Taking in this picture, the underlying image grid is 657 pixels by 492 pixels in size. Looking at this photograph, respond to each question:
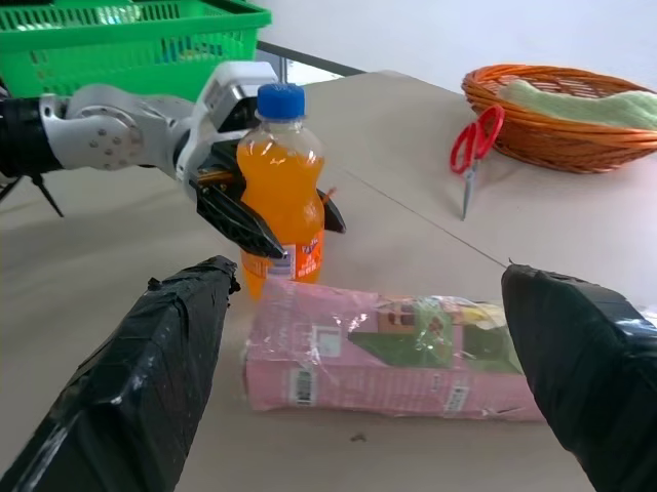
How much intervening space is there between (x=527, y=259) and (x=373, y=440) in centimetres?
22.7

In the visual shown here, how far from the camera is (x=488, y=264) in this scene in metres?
0.355

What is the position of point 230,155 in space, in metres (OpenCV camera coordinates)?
(-0.061, -0.060, 0.270)

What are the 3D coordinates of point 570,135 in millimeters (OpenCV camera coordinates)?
(278, -122, 447)

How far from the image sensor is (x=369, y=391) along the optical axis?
22.0 cm

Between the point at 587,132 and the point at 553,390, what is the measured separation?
46.9cm

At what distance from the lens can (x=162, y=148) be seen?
0.309m

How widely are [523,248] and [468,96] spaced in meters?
0.260

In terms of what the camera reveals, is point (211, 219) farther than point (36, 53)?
No

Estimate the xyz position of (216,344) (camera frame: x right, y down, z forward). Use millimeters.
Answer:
(-24, 23, 91)

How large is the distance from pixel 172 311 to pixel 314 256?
216mm

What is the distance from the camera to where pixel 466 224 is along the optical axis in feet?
1.323

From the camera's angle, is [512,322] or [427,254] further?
[427,254]

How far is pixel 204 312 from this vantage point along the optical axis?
8.2 centimetres

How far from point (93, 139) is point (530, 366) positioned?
320 millimetres

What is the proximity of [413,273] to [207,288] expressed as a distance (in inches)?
10.92

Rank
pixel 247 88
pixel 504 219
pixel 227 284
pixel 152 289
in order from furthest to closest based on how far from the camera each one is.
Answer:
pixel 504 219 → pixel 247 88 → pixel 227 284 → pixel 152 289

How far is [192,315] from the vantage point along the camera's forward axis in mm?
76

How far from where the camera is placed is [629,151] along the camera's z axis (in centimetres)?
46.5

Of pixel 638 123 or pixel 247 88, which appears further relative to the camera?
pixel 638 123

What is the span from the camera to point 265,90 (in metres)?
0.227

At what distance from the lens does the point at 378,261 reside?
1.155 feet

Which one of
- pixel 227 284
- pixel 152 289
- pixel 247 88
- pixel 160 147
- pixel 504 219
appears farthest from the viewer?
pixel 504 219
